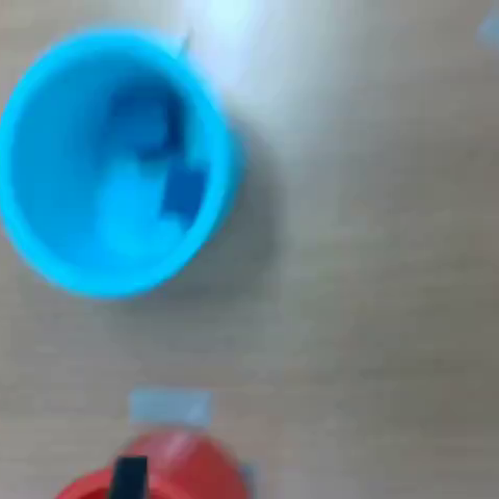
Please work out how wide the blue cup is. Reply in plain English. About 0.100 m, judging by the image.
